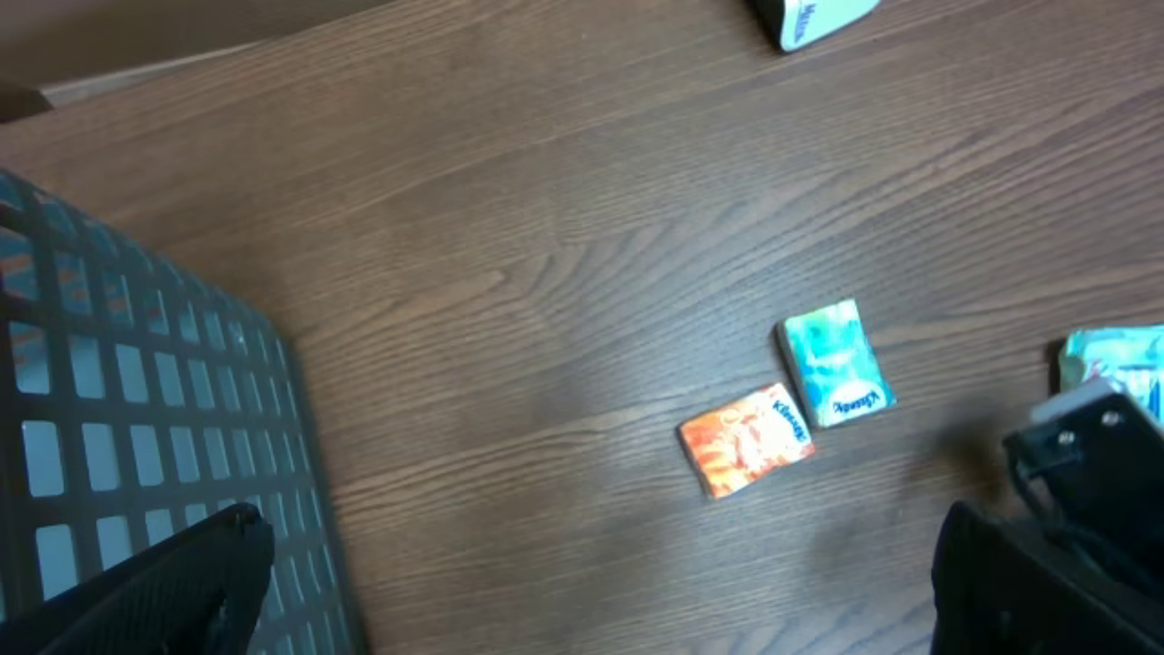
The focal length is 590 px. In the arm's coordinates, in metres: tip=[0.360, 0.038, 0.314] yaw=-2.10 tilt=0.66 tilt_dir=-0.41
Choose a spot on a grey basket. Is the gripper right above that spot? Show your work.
Grey basket: pixel (159, 430)
Going straight down, the gripper lands at: (621, 468)
Offset right in the image ≈ -0.198 m
Offset up in the image ≈ 0.019 m
Image right, in the arm's axes = (cos(yaw), sin(yaw)) = (cos(-2.10), sin(-2.10)) = (-0.505, -0.863)
Image up, in the arm's axes = (-sin(yaw), cos(yaw)) = (0.863, -0.505)
Move = offset right × image right + offset up × image up = -0.198 × (-0.505, -0.863) + 0.019 × (0.863, -0.505) = (0.116, 0.161) m
Target = tip + move = (0.360, 0.038) + (0.116, 0.161) = (0.476, 0.199) m
Distance to move = √(0.116² + 0.161²) = 0.198 m
Lined up (within 0.02 m)? 0.198 ≥ 0.02, so no
